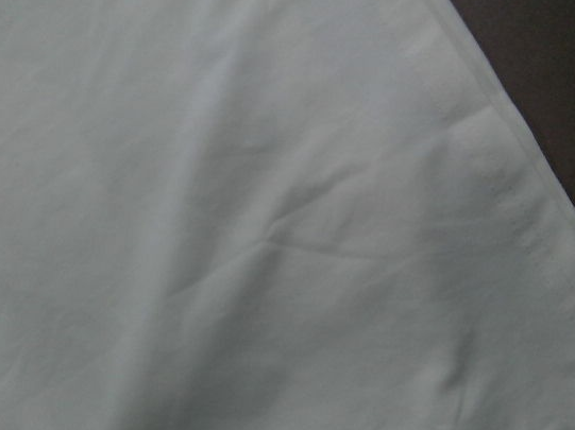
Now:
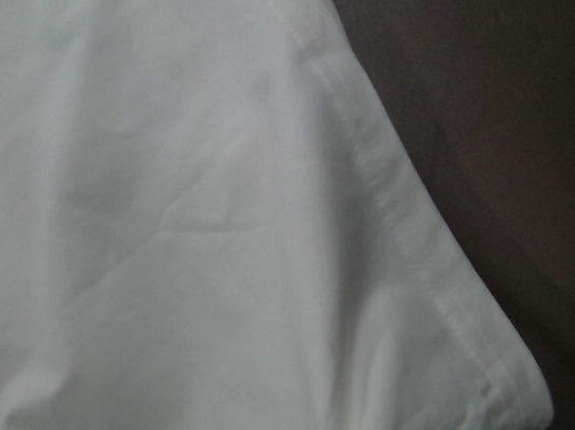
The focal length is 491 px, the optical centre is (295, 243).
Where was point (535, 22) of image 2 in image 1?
out of view
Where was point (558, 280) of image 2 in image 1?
out of view
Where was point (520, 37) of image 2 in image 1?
out of view
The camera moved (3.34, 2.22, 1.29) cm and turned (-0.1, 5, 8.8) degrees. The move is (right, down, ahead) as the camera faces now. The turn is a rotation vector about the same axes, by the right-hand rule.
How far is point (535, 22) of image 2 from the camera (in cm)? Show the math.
In image 1: out of view, so can't triangulate
Depth by eye ≈ 18.7 cm
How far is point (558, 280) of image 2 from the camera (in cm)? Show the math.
In image 1: out of view, so can't triangulate
Depth by eye ≈ 18.4 cm
